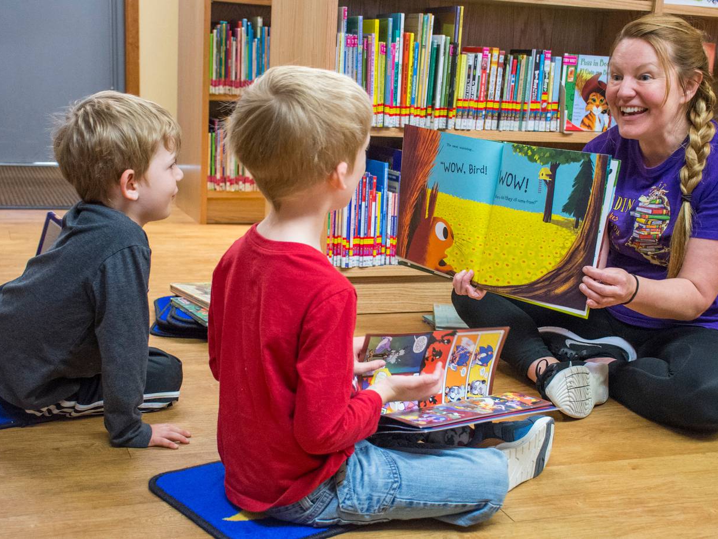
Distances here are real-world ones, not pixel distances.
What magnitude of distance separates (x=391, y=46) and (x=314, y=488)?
4.81 ft

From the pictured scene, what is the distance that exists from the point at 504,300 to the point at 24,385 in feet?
3.67

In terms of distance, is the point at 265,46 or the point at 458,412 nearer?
the point at 458,412

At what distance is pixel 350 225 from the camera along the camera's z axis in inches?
91.7

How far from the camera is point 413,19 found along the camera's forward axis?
2.30 metres

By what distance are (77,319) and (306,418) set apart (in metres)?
0.56

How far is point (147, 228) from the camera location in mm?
3413

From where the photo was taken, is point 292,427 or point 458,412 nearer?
point 292,427

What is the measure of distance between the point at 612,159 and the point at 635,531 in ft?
2.18

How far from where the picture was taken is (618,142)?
1863 mm

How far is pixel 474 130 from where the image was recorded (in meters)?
2.42

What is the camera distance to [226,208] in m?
3.68

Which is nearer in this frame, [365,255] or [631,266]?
[631,266]

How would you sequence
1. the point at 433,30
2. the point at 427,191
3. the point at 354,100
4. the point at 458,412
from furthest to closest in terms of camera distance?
the point at 433,30
the point at 427,191
the point at 458,412
the point at 354,100

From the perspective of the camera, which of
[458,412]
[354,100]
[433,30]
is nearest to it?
[354,100]

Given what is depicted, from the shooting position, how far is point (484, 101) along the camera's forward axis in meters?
2.41

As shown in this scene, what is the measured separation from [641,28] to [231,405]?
3.72 ft

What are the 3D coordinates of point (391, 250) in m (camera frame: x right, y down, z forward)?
(0.09, -0.05, 2.41)

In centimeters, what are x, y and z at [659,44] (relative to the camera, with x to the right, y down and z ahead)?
(60, -45, 165)

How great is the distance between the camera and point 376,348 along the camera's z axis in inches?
53.9

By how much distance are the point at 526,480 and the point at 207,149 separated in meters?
2.49

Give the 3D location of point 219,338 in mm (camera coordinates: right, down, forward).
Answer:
(-206, 101, 1218)

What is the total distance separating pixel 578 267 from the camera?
5.20 feet
